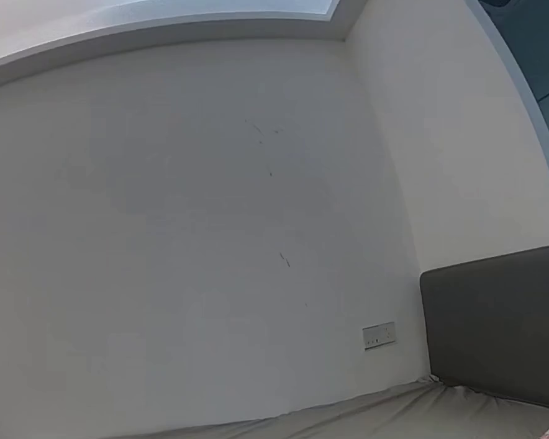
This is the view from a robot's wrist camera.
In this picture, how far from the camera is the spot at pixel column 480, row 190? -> 1.29 m
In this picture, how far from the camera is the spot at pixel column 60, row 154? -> 1.42 m
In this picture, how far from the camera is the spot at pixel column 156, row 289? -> 1.36 m
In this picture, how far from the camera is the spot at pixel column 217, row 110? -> 1.66 m
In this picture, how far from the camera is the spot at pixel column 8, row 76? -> 1.42 m
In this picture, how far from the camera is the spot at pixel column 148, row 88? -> 1.61 m
